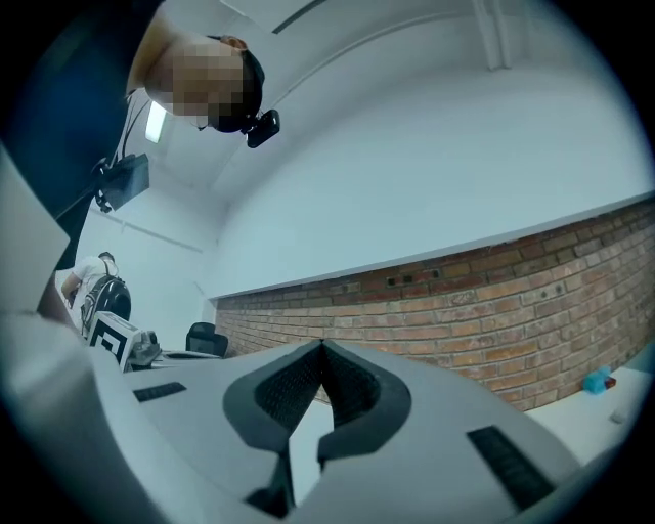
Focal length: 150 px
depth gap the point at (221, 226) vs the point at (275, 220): 1.13m
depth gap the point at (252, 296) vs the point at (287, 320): 0.36m
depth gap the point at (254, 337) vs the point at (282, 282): 0.28m
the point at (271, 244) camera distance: 1.12m
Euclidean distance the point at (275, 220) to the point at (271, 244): 0.21m
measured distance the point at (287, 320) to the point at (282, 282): 0.29m
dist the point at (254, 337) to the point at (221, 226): 2.05m
